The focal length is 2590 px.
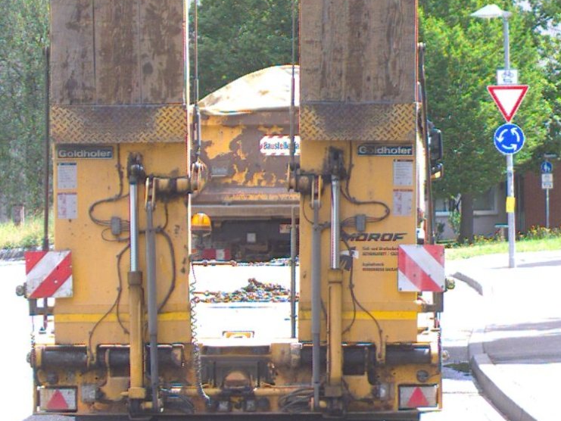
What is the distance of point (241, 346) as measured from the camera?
1577 cm

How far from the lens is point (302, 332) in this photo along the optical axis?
15985 mm

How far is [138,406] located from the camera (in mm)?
15601

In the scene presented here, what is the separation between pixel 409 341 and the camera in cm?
1544

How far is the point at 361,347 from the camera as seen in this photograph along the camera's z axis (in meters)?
15.4

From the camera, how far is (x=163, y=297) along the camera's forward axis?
1545cm

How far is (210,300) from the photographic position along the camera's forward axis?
61.7 feet
